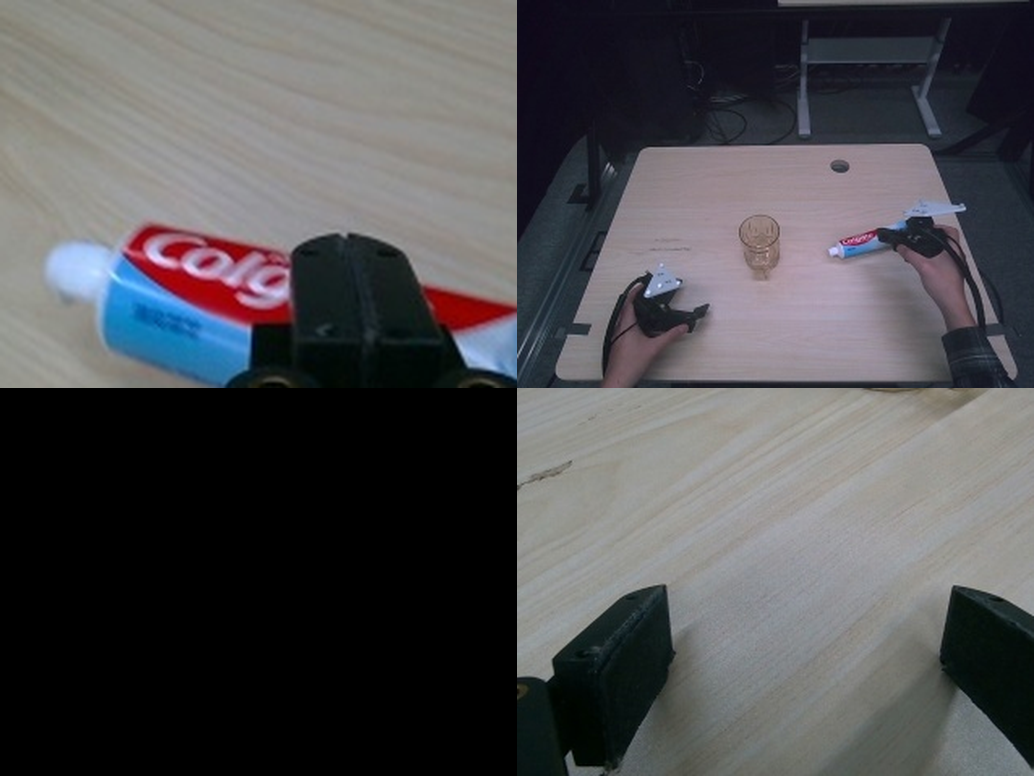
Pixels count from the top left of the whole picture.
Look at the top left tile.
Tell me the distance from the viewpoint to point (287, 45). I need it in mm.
About 268 mm.

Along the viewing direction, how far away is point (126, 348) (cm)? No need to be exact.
Close to 16 cm.

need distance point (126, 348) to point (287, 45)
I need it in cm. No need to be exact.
approx 15 cm

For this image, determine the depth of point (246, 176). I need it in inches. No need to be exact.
About 9 in.

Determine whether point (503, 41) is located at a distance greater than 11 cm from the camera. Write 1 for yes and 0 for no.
1

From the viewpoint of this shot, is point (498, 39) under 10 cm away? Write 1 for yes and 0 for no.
0

